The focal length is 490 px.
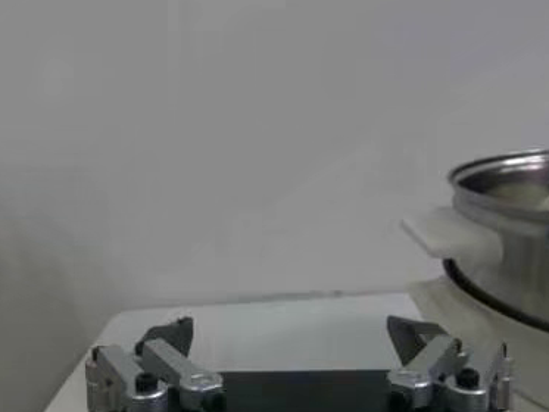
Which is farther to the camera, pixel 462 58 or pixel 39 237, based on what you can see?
pixel 39 237

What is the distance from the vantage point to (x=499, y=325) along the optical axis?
30.5 centimetres

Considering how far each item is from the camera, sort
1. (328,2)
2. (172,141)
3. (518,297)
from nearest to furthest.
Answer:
(518,297) → (328,2) → (172,141)

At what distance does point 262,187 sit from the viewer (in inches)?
26.49

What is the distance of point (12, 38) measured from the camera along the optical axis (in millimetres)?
633

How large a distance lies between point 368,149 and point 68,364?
0.56 m

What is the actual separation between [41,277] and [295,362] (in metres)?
0.41

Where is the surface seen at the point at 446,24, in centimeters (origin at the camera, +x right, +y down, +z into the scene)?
(21.9, -23.1, 61.8)

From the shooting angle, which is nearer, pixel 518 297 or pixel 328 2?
pixel 518 297

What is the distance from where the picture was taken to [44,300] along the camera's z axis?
0.72 metres

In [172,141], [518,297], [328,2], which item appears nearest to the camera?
[518,297]

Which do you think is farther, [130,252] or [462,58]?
[130,252]

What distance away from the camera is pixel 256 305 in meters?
0.69

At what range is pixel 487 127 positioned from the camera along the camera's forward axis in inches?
25.58

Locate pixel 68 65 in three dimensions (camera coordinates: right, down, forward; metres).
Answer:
(-0.275, -0.187, 0.639)

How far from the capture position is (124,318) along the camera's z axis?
67.9cm

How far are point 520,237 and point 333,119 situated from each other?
15.62 inches

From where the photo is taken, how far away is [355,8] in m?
0.61

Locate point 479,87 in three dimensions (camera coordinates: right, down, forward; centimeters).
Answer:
(26.8, -15.5, 63.7)

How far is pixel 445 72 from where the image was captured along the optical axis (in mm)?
633

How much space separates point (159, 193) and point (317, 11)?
321 millimetres

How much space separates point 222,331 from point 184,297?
0.11 m

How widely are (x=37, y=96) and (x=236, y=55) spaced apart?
27.6 cm
